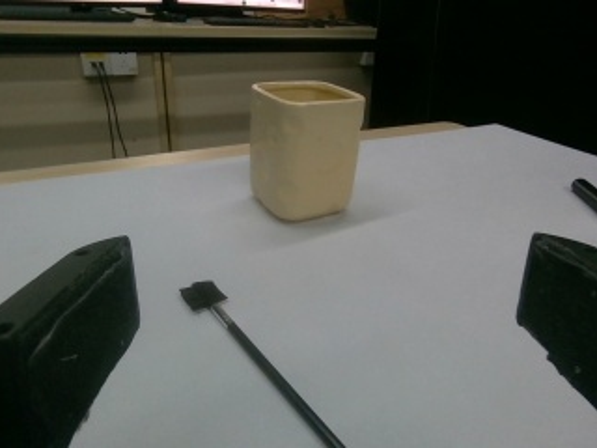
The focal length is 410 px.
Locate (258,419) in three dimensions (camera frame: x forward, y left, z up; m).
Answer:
(0.198, 0.020, -0.096)

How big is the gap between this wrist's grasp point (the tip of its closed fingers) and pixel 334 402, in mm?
129

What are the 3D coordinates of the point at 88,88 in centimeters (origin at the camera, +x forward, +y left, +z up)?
(131.3, 69.4, 44.7)

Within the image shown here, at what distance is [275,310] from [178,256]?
9.6 centimetres

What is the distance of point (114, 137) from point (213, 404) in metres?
1.421

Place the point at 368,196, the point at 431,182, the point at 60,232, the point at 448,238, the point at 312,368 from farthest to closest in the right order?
the point at 431,182
the point at 368,196
the point at 448,238
the point at 60,232
the point at 312,368

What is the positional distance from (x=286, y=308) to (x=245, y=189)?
0.188 meters

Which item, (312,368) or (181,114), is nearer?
(312,368)

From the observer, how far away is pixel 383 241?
353 millimetres

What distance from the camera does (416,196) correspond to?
0.439 m

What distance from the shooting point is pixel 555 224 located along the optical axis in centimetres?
40.2

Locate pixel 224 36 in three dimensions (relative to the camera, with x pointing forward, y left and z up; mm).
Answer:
(1138, 209, 531)

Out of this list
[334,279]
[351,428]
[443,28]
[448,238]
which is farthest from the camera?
[443,28]

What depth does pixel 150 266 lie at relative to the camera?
30.0cm

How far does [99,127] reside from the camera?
1.383 m

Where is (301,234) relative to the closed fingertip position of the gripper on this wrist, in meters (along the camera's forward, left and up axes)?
(0.240, 0.004, -0.001)

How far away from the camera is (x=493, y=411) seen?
21.2cm

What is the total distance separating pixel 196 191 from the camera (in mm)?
417

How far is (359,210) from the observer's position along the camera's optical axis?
0.404 metres

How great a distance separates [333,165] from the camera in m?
0.352

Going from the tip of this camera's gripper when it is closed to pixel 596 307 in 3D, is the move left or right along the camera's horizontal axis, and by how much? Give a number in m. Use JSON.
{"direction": "right", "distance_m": 0.046}

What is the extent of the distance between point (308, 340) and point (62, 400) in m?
0.193

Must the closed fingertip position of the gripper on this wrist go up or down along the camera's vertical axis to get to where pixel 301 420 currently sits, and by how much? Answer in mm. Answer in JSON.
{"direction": "down", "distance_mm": 90}

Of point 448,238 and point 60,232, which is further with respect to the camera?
point 448,238

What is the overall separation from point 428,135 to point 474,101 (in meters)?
0.880

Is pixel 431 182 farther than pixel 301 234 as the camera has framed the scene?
Yes

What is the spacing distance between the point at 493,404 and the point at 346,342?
8.4 cm
